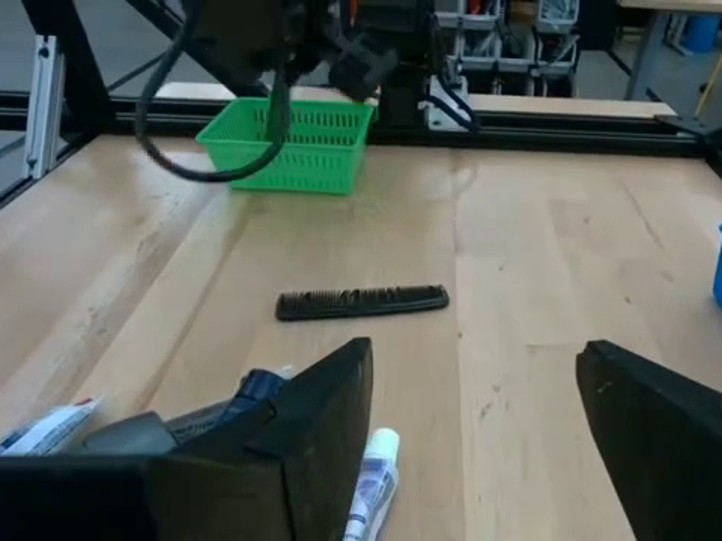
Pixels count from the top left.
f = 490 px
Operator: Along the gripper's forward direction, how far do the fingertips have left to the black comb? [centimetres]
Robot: It's 23.4 cm.
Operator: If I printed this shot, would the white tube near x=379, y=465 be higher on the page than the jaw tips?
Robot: No.
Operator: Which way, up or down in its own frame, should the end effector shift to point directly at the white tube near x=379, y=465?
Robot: You'd move down.
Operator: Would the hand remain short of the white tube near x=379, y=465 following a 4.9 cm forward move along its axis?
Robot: yes
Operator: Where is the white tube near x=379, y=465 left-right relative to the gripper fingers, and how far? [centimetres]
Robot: 3.5 cm to the left, approximately.
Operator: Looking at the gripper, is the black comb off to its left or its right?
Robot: From what I can see, left.
